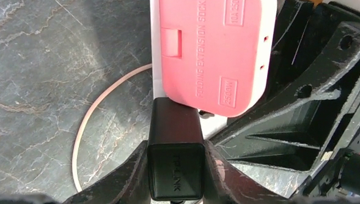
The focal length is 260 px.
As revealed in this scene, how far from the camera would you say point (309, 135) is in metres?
0.18

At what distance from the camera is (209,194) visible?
8.5cm

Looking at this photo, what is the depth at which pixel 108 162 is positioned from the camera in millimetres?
199

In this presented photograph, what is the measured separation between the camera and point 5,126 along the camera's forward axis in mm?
156

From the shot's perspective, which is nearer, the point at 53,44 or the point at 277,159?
the point at 53,44

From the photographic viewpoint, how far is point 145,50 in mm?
199

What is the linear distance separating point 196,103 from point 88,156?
0.322 ft

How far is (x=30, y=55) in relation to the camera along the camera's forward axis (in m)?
0.16

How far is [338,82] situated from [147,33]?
13.1 cm

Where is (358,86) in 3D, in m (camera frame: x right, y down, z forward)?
(0.100, -0.008, 0.147)

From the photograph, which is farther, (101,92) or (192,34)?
(101,92)

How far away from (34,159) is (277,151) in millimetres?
164

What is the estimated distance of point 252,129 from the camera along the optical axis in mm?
169

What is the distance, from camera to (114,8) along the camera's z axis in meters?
0.18

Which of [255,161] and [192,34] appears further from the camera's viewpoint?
[255,161]

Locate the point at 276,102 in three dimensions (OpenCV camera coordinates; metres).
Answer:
(0.059, 0.000, 0.162)

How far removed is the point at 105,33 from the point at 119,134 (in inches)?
2.91
